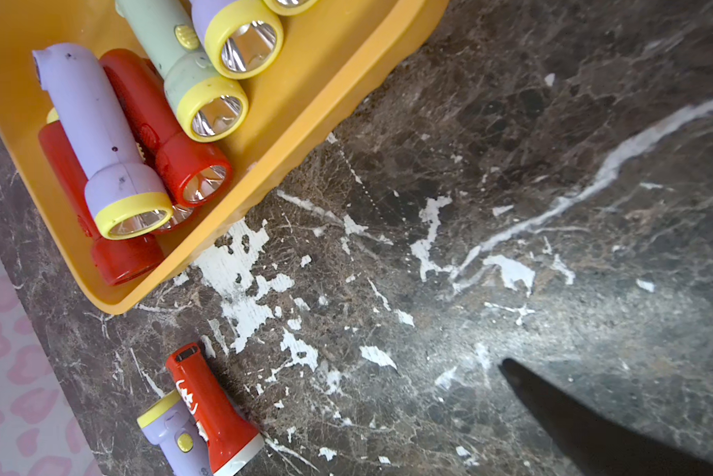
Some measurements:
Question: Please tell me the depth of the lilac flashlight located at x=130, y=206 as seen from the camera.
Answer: The depth is 20.7 centimetres.

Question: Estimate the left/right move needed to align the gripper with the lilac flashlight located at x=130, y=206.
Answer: It comes to 12.6 centimetres left.

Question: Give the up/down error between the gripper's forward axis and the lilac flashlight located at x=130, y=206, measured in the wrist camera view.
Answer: 1.3 centimetres up in the tool frame.

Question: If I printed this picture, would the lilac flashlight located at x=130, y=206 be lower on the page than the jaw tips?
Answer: No.

